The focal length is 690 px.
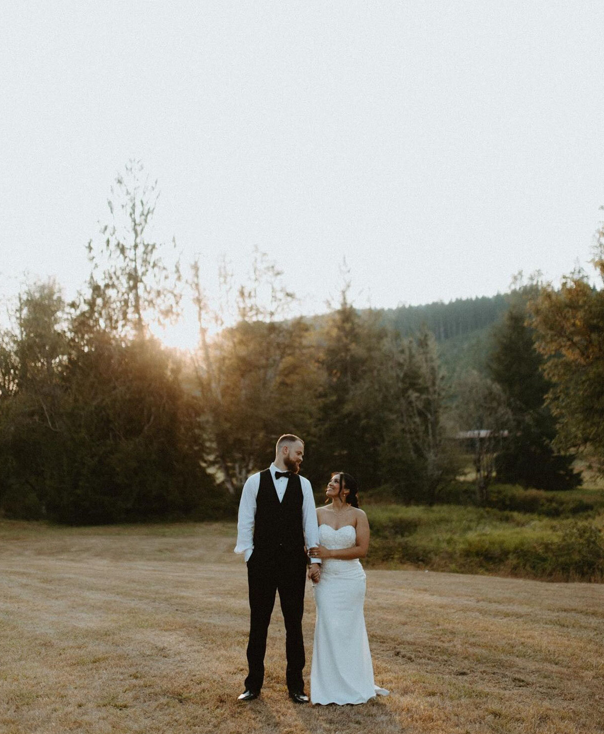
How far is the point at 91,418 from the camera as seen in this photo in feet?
91.7

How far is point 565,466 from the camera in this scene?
1603 inches

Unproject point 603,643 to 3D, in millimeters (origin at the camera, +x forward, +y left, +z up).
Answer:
(8586, -3731, -3422)

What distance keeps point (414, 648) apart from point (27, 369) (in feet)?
85.6

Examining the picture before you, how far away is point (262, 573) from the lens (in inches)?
243

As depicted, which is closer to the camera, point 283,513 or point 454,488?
point 283,513

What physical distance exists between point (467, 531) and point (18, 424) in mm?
18872

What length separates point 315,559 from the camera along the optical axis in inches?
245

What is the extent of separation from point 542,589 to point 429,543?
27.8 ft

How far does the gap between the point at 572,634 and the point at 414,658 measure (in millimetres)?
2637

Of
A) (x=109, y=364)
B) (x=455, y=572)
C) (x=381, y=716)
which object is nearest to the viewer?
(x=381, y=716)

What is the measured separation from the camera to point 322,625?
245 inches

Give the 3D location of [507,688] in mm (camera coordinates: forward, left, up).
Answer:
(6689, -1980, -3103)

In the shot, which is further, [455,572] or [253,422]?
[253,422]

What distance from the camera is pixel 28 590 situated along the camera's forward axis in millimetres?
12711

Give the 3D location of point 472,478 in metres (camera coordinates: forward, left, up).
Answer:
(38.95, -9.58, -6.29)

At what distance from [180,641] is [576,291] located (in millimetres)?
13260

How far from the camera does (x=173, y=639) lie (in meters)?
8.42

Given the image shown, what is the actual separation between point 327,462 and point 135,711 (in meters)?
31.7

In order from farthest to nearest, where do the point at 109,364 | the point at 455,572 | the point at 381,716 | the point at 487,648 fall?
the point at 109,364 → the point at 455,572 → the point at 487,648 → the point at 381,716

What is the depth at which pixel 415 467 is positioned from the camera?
116 ft

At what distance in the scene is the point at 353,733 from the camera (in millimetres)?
5401

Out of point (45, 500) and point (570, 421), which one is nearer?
point (570, 421)
